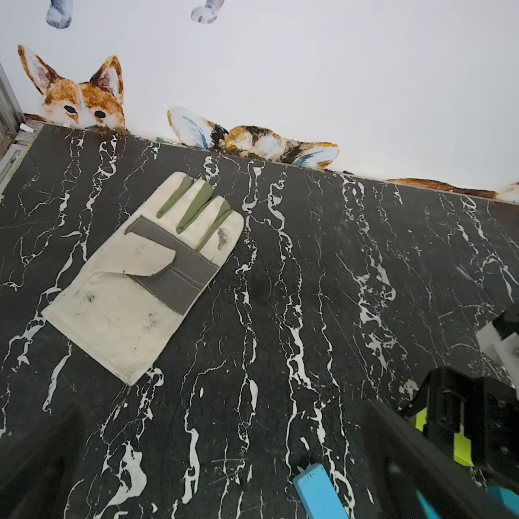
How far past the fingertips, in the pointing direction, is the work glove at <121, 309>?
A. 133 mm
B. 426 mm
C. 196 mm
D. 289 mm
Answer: C.
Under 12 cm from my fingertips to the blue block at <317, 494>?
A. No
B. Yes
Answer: A.
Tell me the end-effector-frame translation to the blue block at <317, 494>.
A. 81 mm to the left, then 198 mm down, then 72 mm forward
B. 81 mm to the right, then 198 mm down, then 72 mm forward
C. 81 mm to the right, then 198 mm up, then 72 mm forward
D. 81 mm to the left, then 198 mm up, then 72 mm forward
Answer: B.
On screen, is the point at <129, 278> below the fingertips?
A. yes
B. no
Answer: B.
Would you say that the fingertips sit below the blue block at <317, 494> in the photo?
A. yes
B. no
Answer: B.
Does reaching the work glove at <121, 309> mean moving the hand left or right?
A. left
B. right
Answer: A.
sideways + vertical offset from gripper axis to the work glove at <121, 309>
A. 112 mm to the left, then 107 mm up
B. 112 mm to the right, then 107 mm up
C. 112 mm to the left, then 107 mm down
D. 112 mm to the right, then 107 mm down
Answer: C.
